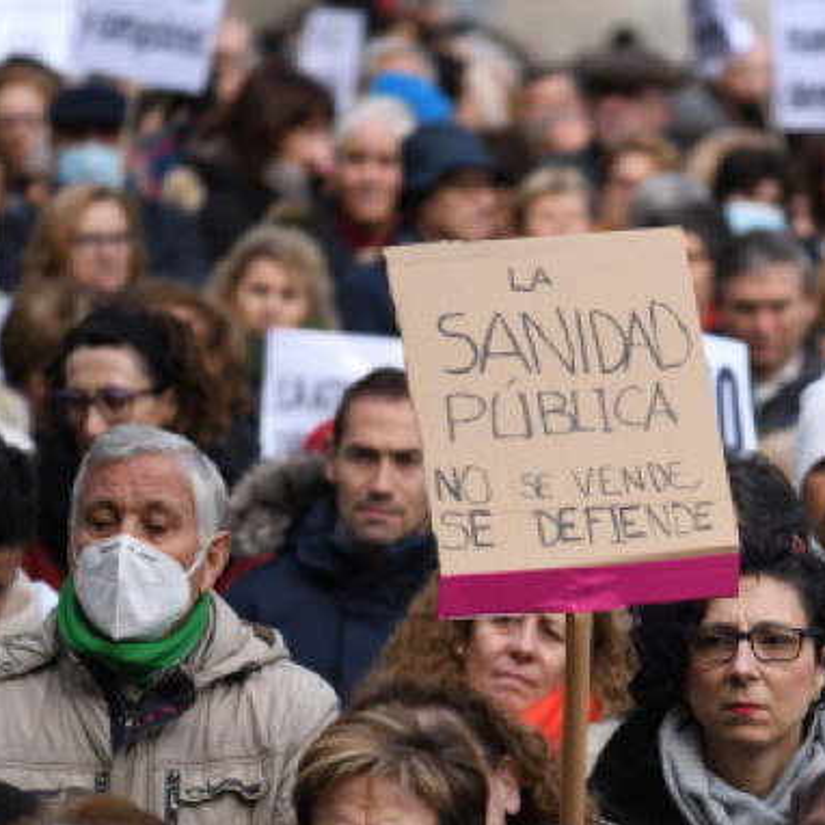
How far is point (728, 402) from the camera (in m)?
19.078
